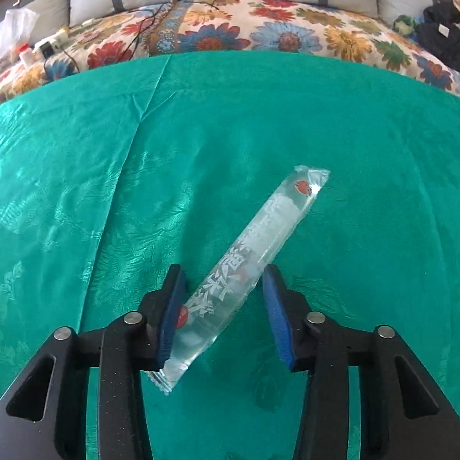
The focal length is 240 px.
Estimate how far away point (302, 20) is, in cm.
47.7
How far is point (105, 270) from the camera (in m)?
0.130
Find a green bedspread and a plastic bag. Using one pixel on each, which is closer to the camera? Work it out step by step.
Green bedspread: at (101, 178), depth ≈ 16.2 cm
Plastic bag: at (208, 312), depth ≈ 10.3 cm
Compare the depths: 10.3 < 16.2
Closer to the camera: plastic bag
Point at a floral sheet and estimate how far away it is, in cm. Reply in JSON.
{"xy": [220, 20], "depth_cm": 45.6}
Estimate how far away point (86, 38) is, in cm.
52.7
